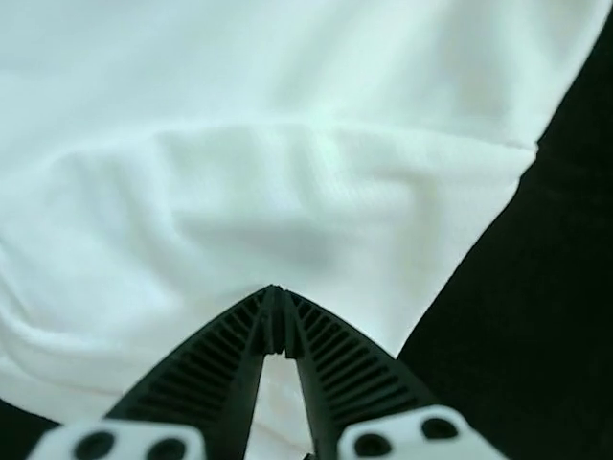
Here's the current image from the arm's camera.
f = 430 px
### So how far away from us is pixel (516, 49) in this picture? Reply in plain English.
The depth is 12.5 centimetres.

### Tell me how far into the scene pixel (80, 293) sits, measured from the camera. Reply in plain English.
The camera is 13.8 centimetres from pixel (80, 293).

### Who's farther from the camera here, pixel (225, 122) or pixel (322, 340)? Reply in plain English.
Looks like pixel (225, 122).

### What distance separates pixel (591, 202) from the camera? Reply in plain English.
13.3 centimetres or so.

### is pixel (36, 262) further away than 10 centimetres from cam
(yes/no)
yes

